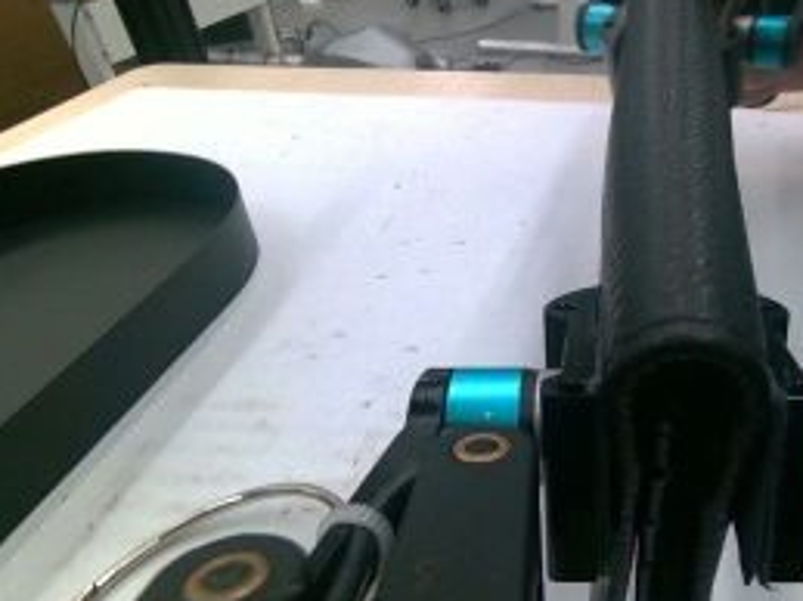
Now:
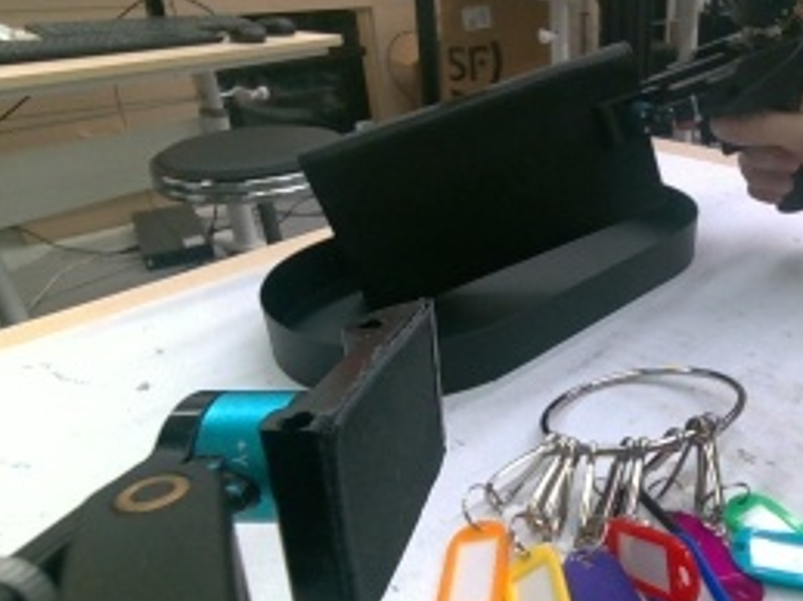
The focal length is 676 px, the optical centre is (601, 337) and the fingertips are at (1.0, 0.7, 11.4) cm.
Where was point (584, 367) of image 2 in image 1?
[88, 542]
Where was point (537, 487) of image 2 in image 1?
out of view
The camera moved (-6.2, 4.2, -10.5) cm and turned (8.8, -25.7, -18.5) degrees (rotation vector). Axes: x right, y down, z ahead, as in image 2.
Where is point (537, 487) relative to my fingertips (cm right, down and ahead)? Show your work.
Same point in image 1: out of view, so can't triangulate
Estimated depth ≈ 25.1 cm
Right of the camera = (x - centre x) × depth / focal length = (537 - 601) × 25.1 / 676 = -2.4 cm
Down from the camera = (y - centre y) × depth / focal length = (487 - 337) × 25.1 / 676 = 5.6 cm
From the fingertips = (right, down, depth) - fingertips = (-2.4, 5.6, 25.1) - (1.0, 0.7, 11.4) = (-3.4, 4.9, 13.7) cm
If I closed now, would that point be between the fingertips? no
